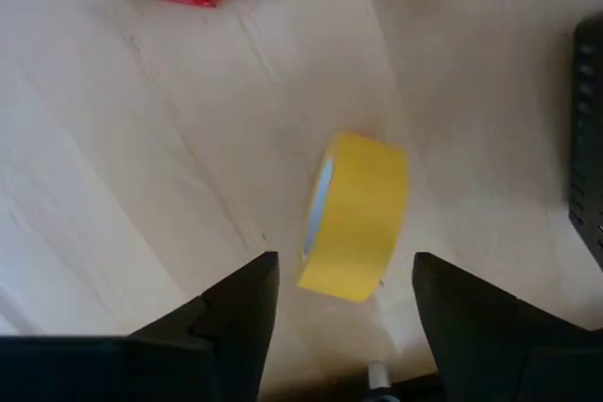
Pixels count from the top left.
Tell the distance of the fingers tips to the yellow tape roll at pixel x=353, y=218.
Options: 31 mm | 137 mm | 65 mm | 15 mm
15 mm
